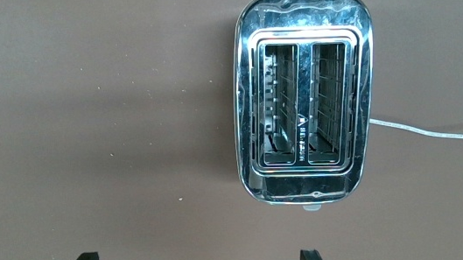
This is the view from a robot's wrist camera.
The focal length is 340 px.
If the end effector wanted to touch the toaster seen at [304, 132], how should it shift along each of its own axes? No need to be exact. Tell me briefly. The fingertips need to go 109 millimeters right, 33 millimeters up and 239 millimeters forward.
